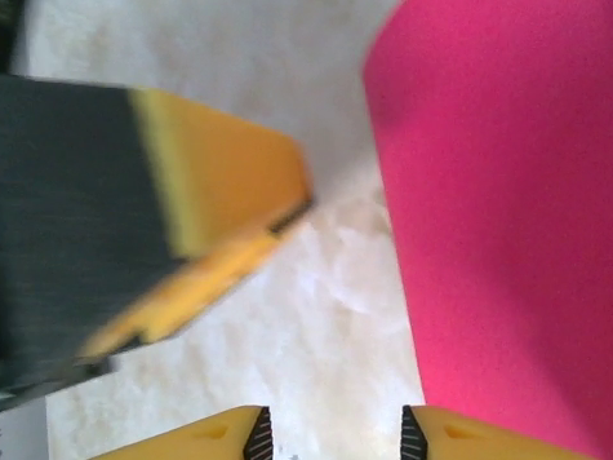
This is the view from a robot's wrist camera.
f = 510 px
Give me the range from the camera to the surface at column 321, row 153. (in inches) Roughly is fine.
8in
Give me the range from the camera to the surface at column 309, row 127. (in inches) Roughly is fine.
8in
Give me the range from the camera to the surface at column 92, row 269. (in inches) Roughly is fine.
4in
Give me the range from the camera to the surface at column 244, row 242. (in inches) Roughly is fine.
5in
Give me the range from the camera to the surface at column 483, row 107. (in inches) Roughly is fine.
6in
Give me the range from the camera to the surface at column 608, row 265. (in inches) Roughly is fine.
5in
